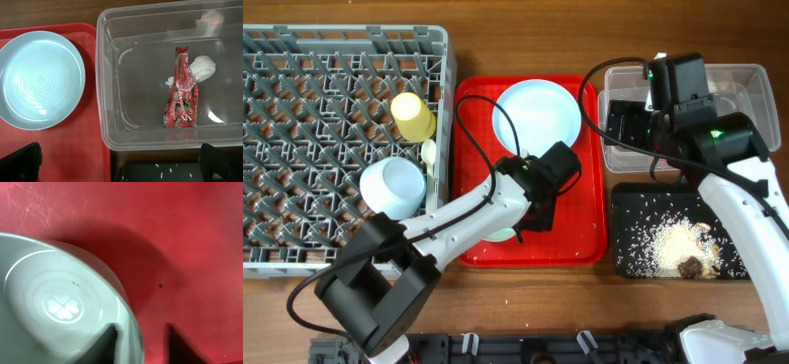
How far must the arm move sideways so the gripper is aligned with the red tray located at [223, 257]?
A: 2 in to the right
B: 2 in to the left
A
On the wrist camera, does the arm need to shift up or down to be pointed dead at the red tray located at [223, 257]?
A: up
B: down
A
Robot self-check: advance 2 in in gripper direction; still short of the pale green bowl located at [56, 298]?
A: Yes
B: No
B
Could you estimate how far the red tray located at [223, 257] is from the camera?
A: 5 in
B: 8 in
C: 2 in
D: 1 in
A
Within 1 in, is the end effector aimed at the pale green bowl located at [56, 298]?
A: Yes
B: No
B
